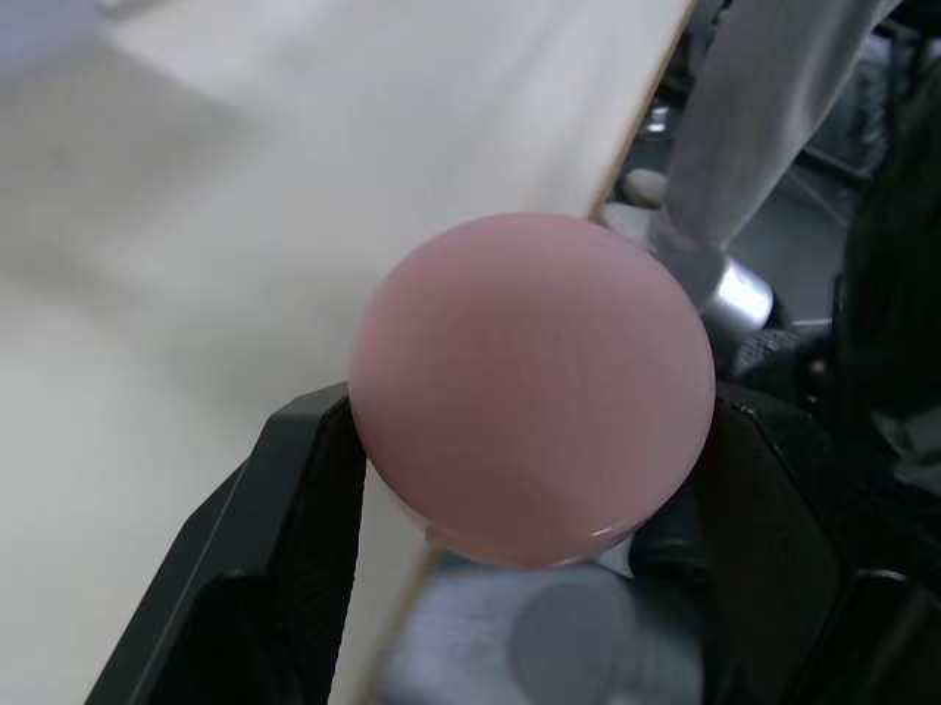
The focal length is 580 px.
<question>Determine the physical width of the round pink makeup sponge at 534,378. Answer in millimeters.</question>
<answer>around 51 millimetres</answer>
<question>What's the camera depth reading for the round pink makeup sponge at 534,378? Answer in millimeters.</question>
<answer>around 79 millimetres</answer>
